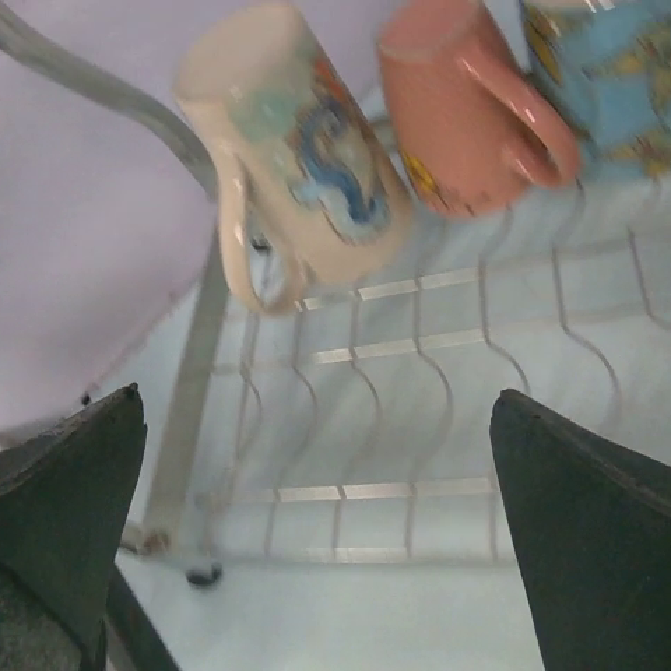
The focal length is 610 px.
1. Which word wrongly describes where the beige cup at (302, 164) is relative to the light blue cup at (632, 76), right or left?
a. left
b. right
b. right
2. Reading across the image the way English is read, which one comes earlier, the light blue cup at (632, 76) or the beige cup at (302, 164)?
a. the light blue cup
b. the beige cup
b. the beige cup
